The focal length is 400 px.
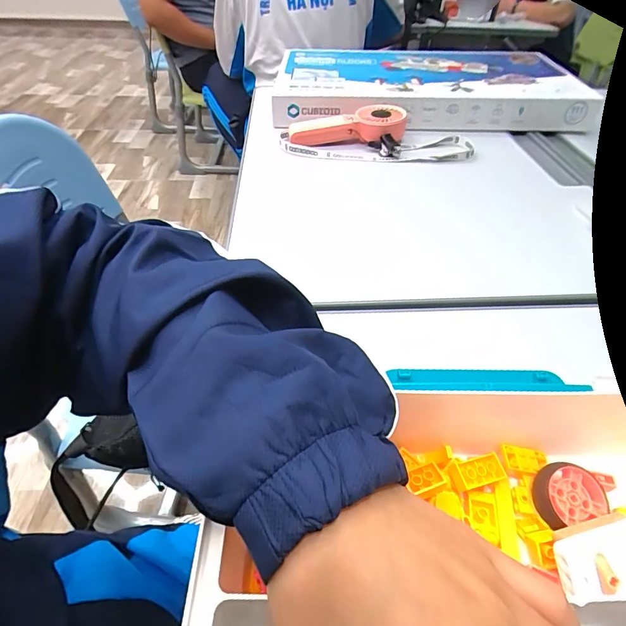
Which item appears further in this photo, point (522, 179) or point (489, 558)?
point (522, 179)

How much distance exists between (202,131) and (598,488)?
7.594 feet

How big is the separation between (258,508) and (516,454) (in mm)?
190

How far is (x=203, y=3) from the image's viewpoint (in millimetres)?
1521

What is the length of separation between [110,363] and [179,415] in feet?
0.265

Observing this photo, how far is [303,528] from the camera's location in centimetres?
13.2

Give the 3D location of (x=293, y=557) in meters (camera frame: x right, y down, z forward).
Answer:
(-0.007, 0.082, 0.134)

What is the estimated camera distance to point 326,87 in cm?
69.2

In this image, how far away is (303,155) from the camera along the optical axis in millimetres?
614

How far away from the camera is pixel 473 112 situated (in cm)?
66.1

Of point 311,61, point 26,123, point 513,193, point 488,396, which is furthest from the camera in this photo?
point 311,61

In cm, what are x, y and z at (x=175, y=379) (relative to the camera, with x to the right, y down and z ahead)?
(-6.0, 2.9, 17.2)

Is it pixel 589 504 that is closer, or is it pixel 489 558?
pixel 489 558

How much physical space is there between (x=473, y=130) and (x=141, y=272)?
0.655 metres

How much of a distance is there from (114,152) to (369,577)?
238.1cm

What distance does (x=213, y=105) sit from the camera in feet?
4.371

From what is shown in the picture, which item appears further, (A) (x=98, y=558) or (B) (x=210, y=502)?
(A) (x=98, y=558)

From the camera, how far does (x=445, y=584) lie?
0.129 m

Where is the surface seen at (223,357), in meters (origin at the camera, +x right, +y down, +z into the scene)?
(-0.038, 0.019, 0.171)

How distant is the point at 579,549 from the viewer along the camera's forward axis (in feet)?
0.671

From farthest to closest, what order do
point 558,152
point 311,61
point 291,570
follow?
point 311,61, point 558,152, point 291,570

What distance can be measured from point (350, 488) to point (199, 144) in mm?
2261

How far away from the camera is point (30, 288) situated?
0.209 metres
